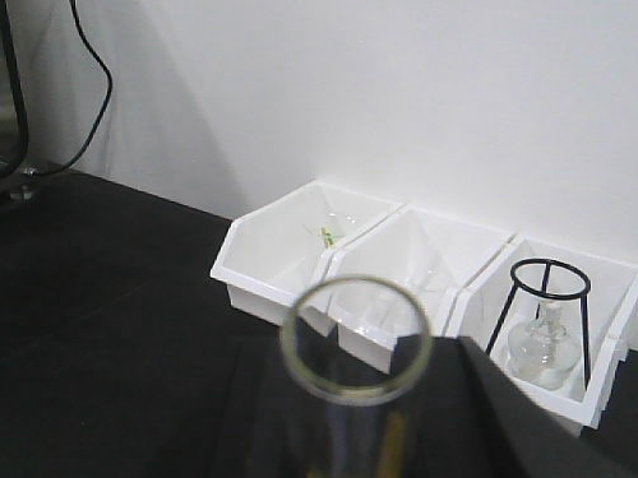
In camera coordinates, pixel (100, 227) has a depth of 106.6 cm.
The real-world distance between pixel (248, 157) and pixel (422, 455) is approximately 95.4 cm.
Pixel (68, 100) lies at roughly 122.9 cm from the camera.
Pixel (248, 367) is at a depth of 10.6 cm.
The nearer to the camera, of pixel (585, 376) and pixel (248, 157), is pixel (585, 376).
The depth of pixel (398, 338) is 10.0 cm.
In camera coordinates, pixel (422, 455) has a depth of 8.6 cm.
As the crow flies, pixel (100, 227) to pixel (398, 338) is 103.7 cm.
